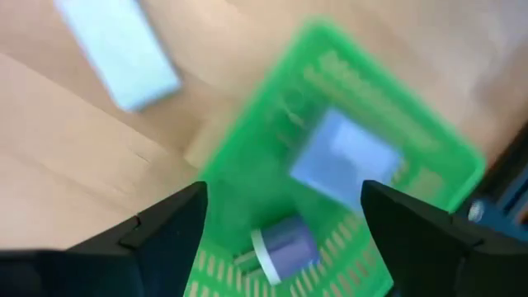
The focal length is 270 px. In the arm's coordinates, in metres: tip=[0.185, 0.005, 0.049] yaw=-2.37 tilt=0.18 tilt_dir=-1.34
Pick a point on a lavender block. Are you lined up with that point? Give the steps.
Lavender block: pixel (346, 157)
Where the gripper would land: (270, 155)
Error right in the image ≈ 0.040 m
Error up in the image ≈ 0.005 m
Image right, in the arm's axes = (cos(yaw), sin(yaw)) = (cos(-2.37), sin(-2.37)) = (-0.717, -0.697)
Image up, in the arm's axes = (-sin(yaw), cos(yaw)) = (0.697, -0.717)
Move = error right · image right + error up · image up = 0.040 · (-0.717, -0.697) + 0.005 · (0.697, -0.717) = (-0.025, -0.031) m
Target = tip + move = (0.185, 0.005) + (-0.025, -0.031) = (0.160, -0.026) m
Length of the move = √((-0.025)² + (-0.031)²) = 0.040 m
Lined up (within 0.02 m)? 0.040 ≥ 0.02, so no
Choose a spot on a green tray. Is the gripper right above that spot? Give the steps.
Green tray: pixel (248, 181)
Where the gripper would land: (270, 155)
Error right in the image ≈ -0.013 m
Error up in the image ≈ -0.018 m
Image right, in the arm's axes = (cos(yaw), sin(yaw)) = (cos(-2.37), sin(-2.37)) = (-0.717, -0.697)
Image up, in the arm's axes = (-sin(yaw), cos(yaw)) = (0.697, -0.717)
Move = error right · image right + error up · image up = -0.013 · (-0.717, -0.697) + (-0.018) · (0.697, -0.717) = (-0.003, 0.022) m
Target = tip + move = (0.185, 0.005) + (-0.003, 0.022) = (0.182, 0.027) m
Length of the move = √((-0.003)² + 0.022²) = 0.022 m
Lined up (within 0.02 m)? 0.022 ≥ 0.02, so no
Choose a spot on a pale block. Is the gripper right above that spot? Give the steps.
Pale block: pixel (120, 49)
Where the gripper would land: (270, 155)
Error right in the image ≈ -0.079 m
Error up in the image ≈ 0.060 m
Image right, in the arm's axes = (cos(yaw), sin(yaw)) = (cos(-2.37), sin(-2.37)) = (-0.717, -0.697)
Image up, in the arm's axes = (-sin(yaw), cos(yaw)) = (0.697, -0.717)
Move = error right · image right + error up · image up = -0.079 · (-0.717, -0.697) + 0.060 · (0.697, -0.717) = (0.098, 0.012) m
Target = tip + move = (0.185, 0.005) + (0.098, 0.012) = (0.283, 0.017) m
Length of the move = √(0.098² + 0.012²) = 0.099 m
Lined up (within 0.02 m)? 0.099 ≥ 0.02, so no
